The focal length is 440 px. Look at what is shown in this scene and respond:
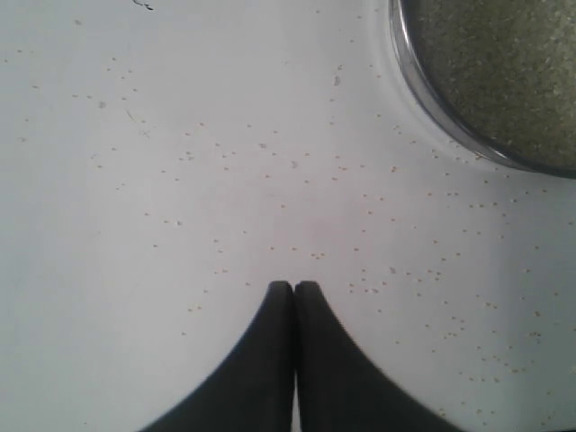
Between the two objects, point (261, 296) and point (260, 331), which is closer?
point (260, 331)

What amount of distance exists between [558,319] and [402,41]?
0.201 m

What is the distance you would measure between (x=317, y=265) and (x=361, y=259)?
28mm

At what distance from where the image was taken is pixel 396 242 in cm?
28.4

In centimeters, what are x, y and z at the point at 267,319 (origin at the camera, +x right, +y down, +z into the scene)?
(-0.4, 2.6, 9.3)

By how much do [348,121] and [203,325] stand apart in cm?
16.1

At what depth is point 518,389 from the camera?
0.931ft

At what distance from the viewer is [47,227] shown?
28.5 centimetres

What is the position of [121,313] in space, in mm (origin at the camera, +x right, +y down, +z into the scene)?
(-106, 75, 286)

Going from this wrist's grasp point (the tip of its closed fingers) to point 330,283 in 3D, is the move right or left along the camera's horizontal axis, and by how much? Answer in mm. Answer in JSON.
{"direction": "right", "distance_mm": 26}

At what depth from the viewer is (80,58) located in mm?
283

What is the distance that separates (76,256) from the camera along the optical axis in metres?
0.285

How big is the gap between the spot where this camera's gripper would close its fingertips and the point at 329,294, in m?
0.170

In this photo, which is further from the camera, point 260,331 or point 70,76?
point 70,76

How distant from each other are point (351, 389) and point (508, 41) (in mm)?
275

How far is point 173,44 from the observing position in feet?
0.927

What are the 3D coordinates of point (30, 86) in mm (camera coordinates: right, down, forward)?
(-163, -69, 284)

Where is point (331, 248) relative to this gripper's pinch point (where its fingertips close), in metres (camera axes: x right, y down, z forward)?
(0.027, 0.002, 0.165)

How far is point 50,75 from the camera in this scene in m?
0.283

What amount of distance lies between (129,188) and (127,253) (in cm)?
4.1

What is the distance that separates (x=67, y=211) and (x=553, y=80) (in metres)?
0.316

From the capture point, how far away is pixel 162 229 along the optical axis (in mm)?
284

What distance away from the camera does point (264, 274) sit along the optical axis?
28.5 cm

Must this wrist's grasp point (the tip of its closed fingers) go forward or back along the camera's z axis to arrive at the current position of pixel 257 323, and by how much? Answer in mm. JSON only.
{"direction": "back", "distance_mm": 27}
